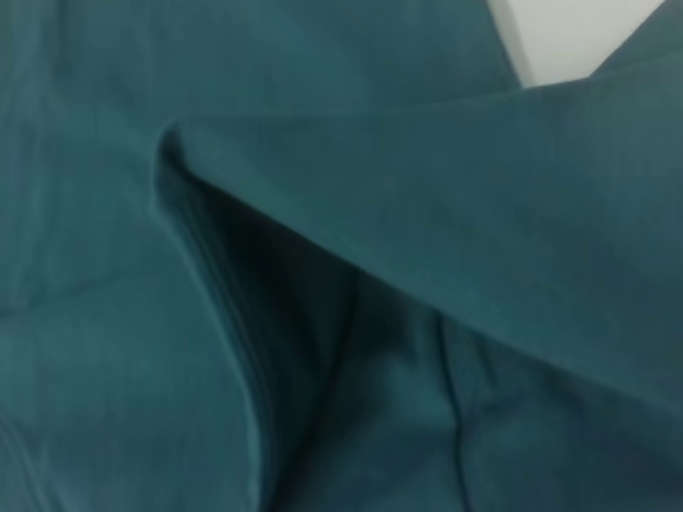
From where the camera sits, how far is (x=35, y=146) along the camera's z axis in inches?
13.55

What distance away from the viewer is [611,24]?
10.51 inches

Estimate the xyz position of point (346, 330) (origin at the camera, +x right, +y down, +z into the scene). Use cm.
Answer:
(0.1, 2.0, 26.0)

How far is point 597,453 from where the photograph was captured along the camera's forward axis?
0.22m

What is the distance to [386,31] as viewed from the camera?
0.964ft

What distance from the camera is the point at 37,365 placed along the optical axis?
30.5 cm

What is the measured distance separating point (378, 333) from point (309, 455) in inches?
1.42

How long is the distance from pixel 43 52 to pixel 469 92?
0.575 feet

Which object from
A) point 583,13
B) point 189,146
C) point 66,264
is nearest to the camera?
point 189,146

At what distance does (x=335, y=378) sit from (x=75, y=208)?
0.12 meters

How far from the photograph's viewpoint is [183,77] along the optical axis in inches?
12.82

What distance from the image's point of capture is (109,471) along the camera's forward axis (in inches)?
10.94

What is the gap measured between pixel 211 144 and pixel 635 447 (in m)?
0.12

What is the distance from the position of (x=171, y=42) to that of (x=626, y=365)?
196 millimetres

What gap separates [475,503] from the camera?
229 millimetres

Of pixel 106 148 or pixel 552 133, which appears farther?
pixel 106 148

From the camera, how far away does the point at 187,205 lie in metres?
0.23

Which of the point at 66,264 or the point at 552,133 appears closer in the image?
the point at 552,133

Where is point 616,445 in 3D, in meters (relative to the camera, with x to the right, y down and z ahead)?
(0.061, 0.042, 0.223)

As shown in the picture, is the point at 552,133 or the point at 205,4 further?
the point at 205,4

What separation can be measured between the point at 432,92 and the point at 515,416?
9.7 cm

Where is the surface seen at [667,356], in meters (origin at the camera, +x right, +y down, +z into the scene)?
(0.071, 0.022, 0.217)

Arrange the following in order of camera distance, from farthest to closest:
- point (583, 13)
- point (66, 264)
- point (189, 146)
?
1. point (66, 264)
2. point (583, 13)
3. point (189, 146)
